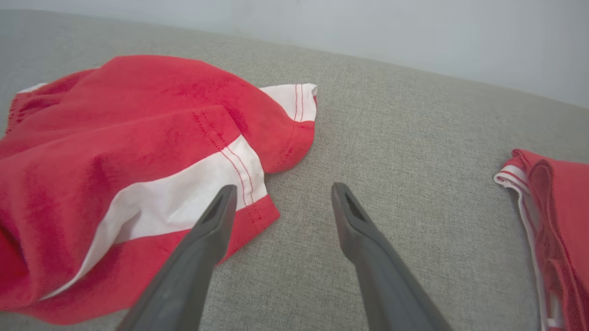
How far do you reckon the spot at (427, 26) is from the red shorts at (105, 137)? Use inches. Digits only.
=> 17.1
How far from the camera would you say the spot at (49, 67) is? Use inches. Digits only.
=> 9.6
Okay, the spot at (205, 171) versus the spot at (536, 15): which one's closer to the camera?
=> spot at (205, 171)
